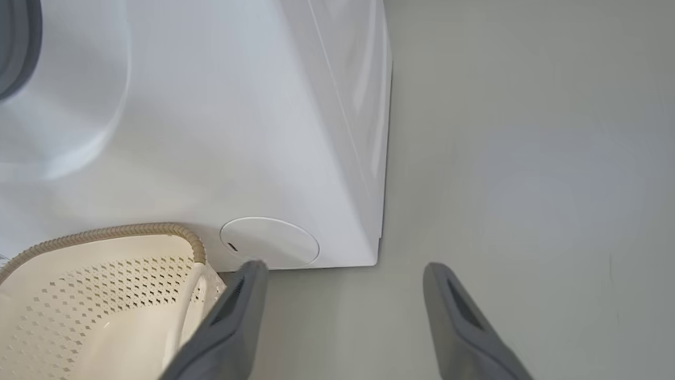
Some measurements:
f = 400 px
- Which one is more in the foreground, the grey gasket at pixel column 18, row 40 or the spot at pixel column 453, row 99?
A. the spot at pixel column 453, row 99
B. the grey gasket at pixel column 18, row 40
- B.
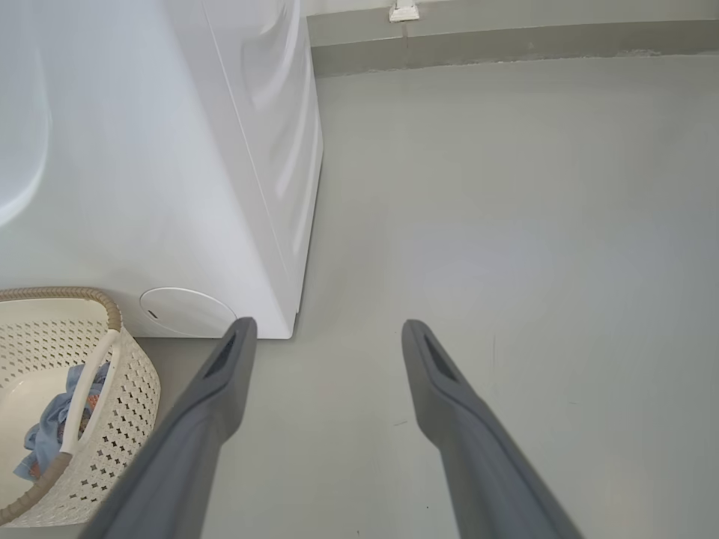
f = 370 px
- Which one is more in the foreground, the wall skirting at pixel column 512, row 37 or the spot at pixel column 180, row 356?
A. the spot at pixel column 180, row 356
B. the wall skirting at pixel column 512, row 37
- A.
